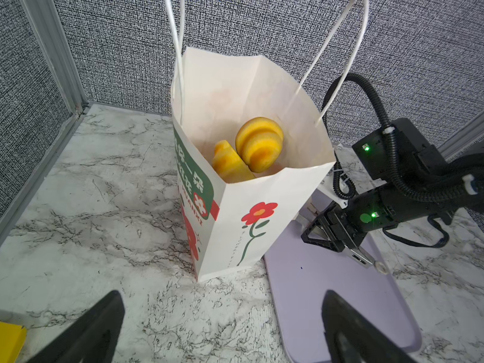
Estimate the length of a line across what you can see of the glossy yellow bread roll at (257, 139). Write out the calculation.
Physical span ≈ 5.6 cm
Edges: (244, 123), (275, 160)
Span in the image = √((275 − 244)² + (160 − 123)²) = 48 px
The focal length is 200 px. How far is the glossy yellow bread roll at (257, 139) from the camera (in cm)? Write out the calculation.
Depth = focal length × physical span ÷ span in the image = 200 × 5.6 ÷ 48 = 23.3 cm
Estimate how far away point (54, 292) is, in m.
0.302
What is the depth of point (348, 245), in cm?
34.1
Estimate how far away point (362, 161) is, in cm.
30.6
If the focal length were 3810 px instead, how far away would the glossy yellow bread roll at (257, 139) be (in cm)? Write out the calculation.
Depth = focal length × physical span ÷ span in the image = 3810 × 5.6 ÷ 48 = 444.5 cm
